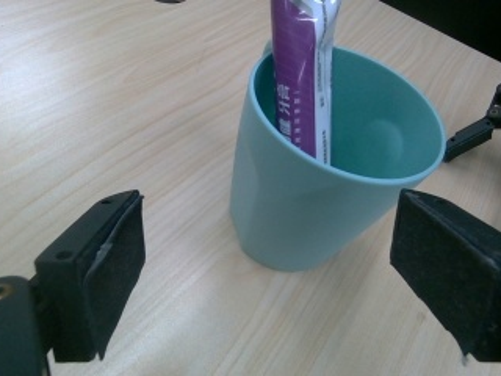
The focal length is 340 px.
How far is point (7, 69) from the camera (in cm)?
25.9
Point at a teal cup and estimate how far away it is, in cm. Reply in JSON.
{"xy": [329, 176], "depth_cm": 12.0}
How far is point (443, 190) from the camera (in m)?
0.271
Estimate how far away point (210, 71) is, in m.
0.305
